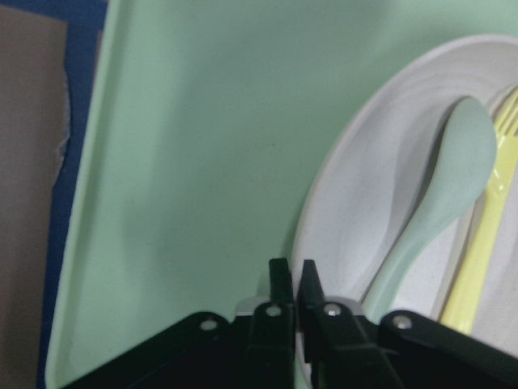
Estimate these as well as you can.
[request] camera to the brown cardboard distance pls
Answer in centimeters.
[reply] Roughly 13.4 centimeters
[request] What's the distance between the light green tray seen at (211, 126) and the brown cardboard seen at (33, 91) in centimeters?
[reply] Roughly 6.5 centimeters
